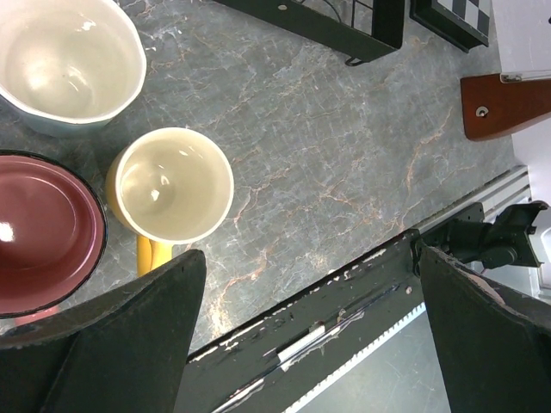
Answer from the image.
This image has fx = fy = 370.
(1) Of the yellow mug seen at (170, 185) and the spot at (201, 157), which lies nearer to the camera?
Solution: the spot at (201, 157)
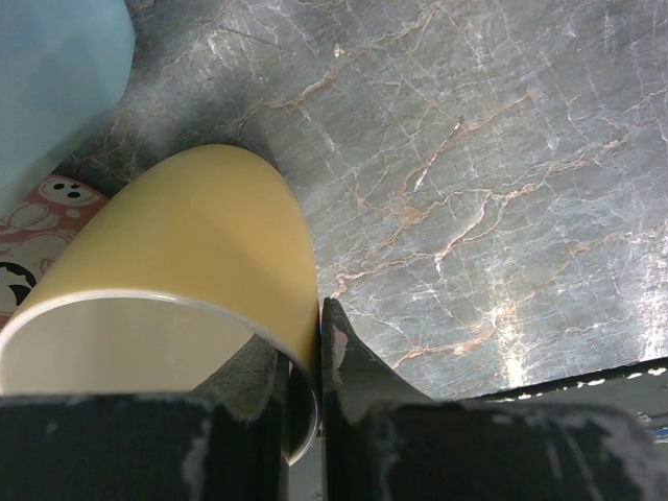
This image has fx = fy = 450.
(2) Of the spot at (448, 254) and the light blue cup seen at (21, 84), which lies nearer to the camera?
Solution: the light blue cup seen at (21, 84)
